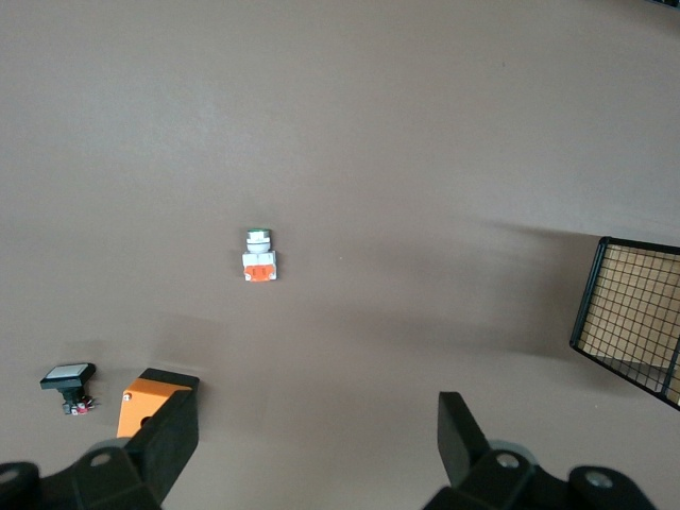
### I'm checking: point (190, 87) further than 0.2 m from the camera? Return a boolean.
True

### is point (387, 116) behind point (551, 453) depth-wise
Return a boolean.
False

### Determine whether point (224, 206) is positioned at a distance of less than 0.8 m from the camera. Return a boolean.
True

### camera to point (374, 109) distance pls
0.502 m

